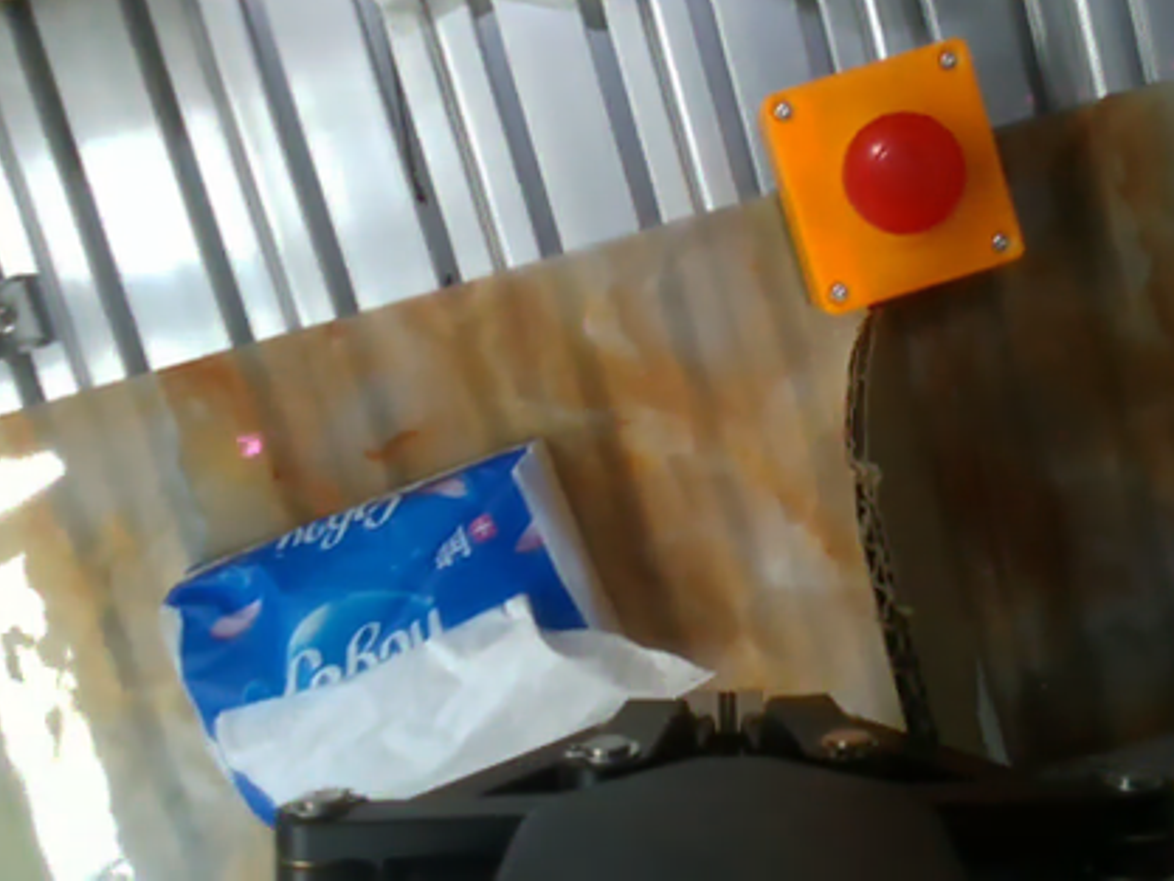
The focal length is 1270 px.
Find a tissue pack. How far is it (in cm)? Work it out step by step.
Location: (308, 609)
Opposite edges: (180, 663), (575, 531)
Apparent size = sqrt((575 - 180)^2 + (663 - 531)^2) = 416 px
Physical size ≈ 14.5 cm
Depth = focal length * physical size / apparent size = 1270 * 14.5 / 416 = 44.3 cm
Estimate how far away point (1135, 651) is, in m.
0.52
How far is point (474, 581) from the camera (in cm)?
44.4
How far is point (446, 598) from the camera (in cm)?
44.2
